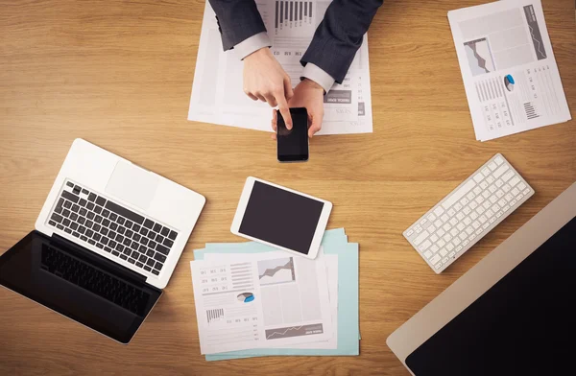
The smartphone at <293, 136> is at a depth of 138.2 centimetres.
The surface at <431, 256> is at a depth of 141.8 centimetres.
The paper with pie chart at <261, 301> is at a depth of 143.6 centimetres.
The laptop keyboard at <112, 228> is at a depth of 142.5 centimetres.
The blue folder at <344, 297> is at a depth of 143.0 centimetres.
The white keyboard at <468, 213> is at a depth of 141.8 centimetres.
